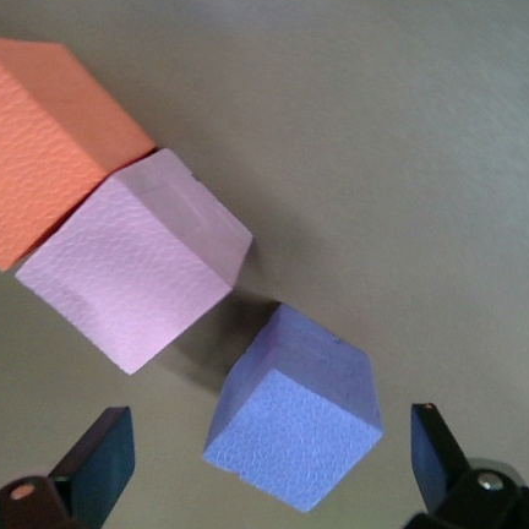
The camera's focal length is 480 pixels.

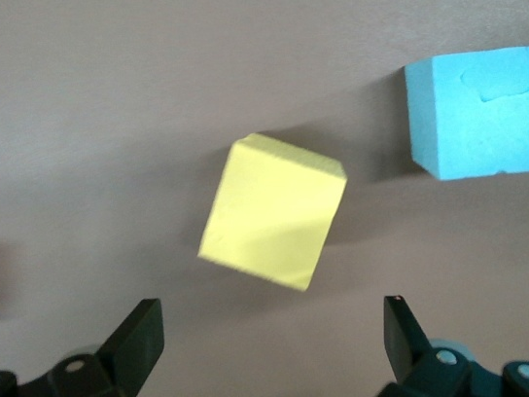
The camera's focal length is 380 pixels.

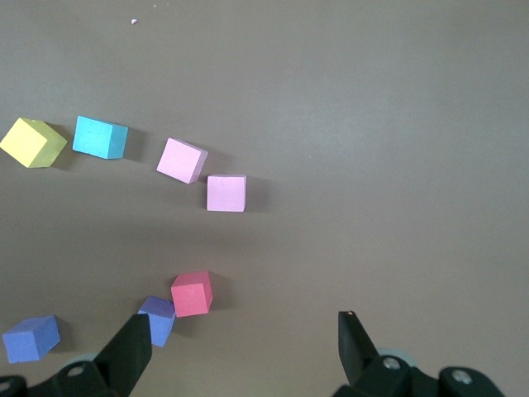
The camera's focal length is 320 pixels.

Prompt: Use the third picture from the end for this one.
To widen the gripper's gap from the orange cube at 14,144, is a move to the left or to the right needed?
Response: right

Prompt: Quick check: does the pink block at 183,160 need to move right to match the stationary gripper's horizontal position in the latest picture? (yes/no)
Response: yes

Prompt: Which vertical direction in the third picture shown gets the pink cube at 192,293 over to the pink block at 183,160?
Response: up

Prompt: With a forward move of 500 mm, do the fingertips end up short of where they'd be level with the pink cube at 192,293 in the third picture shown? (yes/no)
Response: no

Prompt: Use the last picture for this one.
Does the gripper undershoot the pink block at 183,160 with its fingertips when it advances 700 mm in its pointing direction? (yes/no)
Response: no

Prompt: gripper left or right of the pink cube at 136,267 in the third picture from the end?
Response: right

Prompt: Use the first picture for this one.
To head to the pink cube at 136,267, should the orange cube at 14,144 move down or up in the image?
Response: down

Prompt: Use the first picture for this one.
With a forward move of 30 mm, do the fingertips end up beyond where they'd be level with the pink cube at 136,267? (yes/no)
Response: yes

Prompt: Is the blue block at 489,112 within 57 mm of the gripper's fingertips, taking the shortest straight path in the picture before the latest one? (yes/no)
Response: no

